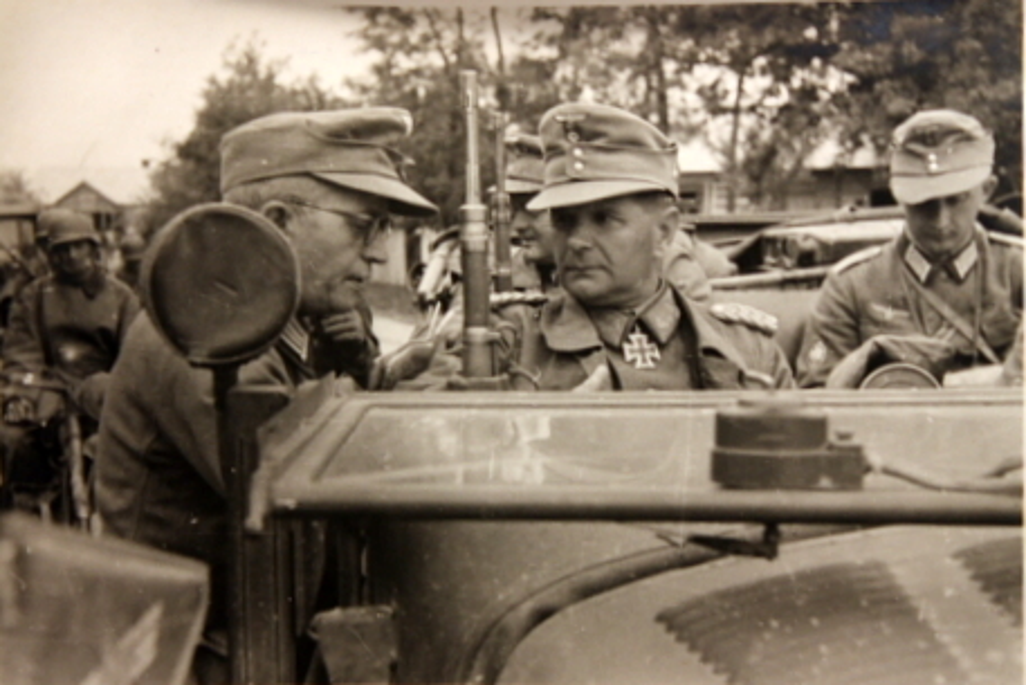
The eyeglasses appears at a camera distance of 2.07m.
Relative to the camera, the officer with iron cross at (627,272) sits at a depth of 2.40m.
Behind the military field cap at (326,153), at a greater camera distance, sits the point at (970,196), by 0.61m.
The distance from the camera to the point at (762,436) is 1.50m.
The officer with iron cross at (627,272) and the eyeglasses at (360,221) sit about 0.48m from each other.
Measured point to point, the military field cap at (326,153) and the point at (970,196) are 1.13m apart.
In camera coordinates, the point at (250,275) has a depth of 1.54m.
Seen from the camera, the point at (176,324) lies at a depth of 1.54m.
